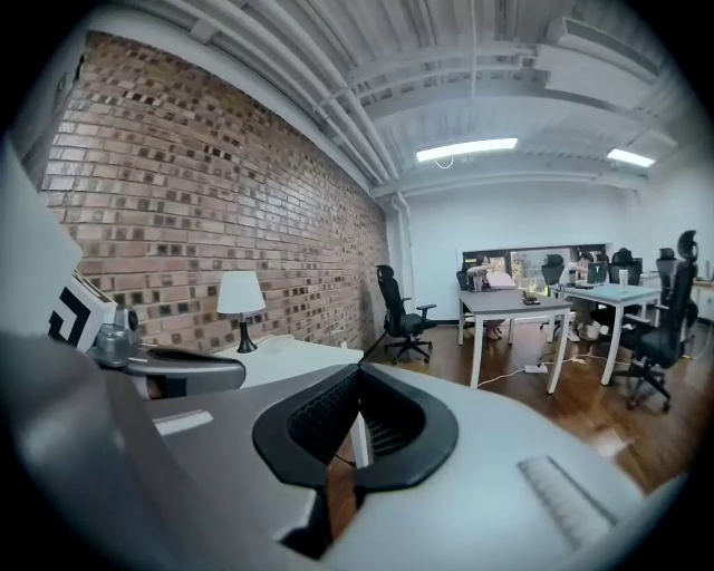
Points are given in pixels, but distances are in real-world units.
direct distance the point at (427, 236)–the point at (392, 274): 1.5 meters
the point at (446, 152) vs the point at (449, 309) closest: The point at (446, 152)
sensor-to-point at (216, 183) distance: 0.6 meters
farther of the point at (427, 236) and the point at (301, 403): The point at (427, 236)
the point at (392, 274) distance to camera: 1.7 meters
the point at (344, 336) camera depth: 1.6 meters
